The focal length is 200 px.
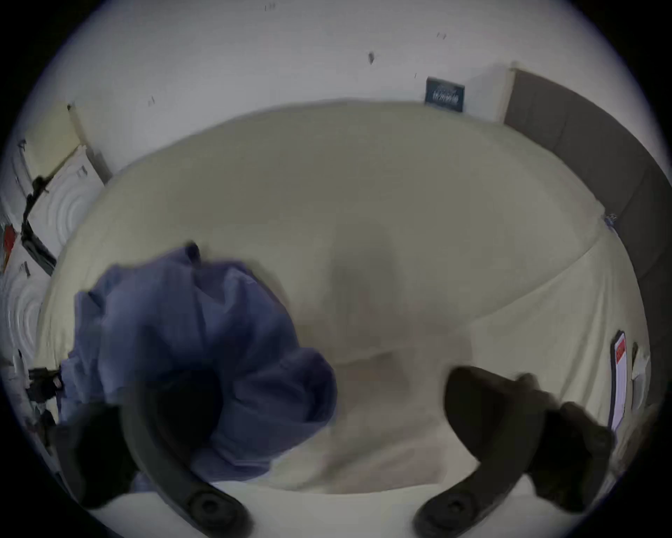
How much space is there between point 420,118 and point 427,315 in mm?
402

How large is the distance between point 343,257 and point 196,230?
148 millimetres

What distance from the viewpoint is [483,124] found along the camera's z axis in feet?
1.06

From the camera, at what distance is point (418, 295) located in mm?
121

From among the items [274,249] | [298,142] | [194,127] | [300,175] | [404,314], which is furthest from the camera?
[194,127]

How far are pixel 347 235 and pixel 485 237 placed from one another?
0.408ft

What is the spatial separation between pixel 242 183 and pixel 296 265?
0.454ft

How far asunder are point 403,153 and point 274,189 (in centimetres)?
16.1

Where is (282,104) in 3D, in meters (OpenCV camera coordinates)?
(-0.173, -0.535, 0.486)

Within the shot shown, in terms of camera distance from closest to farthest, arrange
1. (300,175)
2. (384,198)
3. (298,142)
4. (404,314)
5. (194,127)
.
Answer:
1. (404,314)
2. (384,198)
3. (300,175)
4. (298,142)
5. (194,127)

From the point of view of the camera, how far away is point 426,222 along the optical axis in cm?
15.0

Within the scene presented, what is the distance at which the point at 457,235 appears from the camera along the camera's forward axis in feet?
0.47

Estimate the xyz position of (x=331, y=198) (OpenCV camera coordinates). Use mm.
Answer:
(-3, -63, 170)

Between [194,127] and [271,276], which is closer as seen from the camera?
[271,276]

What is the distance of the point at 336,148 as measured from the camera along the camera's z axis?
224 mm

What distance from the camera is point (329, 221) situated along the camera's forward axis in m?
0.16

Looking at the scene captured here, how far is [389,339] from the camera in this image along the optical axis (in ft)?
0.36

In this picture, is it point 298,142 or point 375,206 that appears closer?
point 375,206

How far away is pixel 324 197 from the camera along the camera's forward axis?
17.1cm

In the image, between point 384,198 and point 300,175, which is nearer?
point 384,198

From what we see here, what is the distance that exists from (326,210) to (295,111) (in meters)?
0.42

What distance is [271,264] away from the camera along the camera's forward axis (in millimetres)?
138

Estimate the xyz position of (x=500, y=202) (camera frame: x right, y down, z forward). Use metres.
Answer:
(0.184, -0.075, 0.164)
